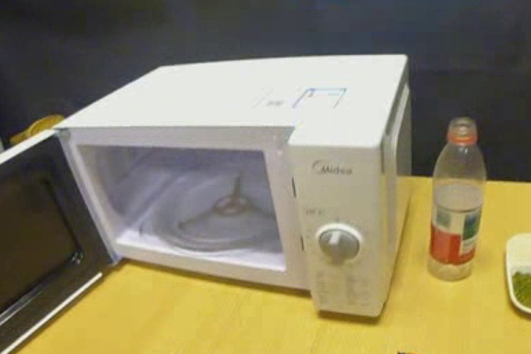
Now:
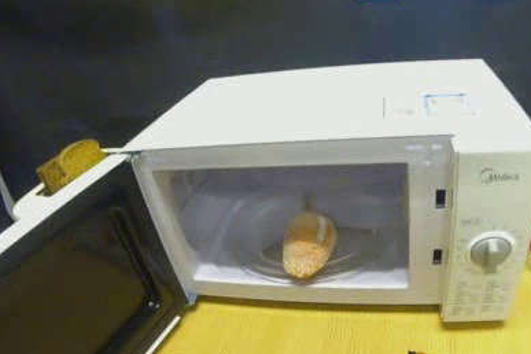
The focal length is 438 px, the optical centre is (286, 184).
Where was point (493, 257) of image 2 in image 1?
[336, 249]
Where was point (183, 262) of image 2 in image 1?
[107, 226]
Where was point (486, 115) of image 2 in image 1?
[346, 110]
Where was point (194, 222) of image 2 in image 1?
[130, 192]
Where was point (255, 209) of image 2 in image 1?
[192, 184]
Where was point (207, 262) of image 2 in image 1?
[132, 229]
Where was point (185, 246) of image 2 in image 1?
[111, 212]
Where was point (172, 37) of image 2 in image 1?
[145, 27]
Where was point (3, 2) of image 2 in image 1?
out of view
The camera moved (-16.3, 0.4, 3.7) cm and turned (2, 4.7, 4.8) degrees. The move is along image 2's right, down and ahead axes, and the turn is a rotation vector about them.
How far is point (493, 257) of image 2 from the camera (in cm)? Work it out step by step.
Same point in image 1: (336, 249)
Lens distortion: too large to triangulate
Depth by eye ≈ 36.0 cm
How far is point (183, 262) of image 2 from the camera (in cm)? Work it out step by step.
Same point in image 1: (107, 226)
Lens distortion: too large to triangulate
Depth by eye ≈ 50.6 cm
